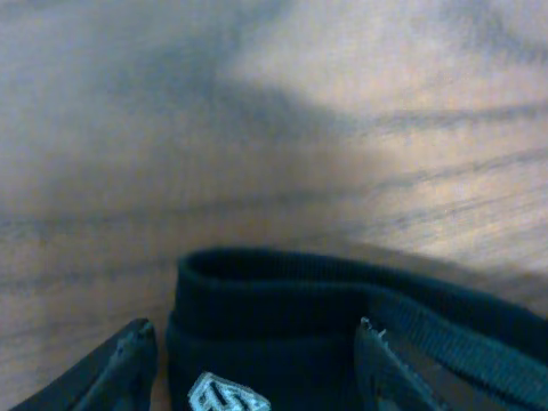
How far from the camera would you say the black fabric at column 272, row 306 is in cm? 9.5 centimetres.
Sideways move to line up with the black fabric at column 272, row 306, please. In cm, please. 0.5 centimetres right.
how far up or down should you move the gripper, in its own frame, to line up on the black fabric at column 272, row 306 in cm? 0.8 centimetres up.
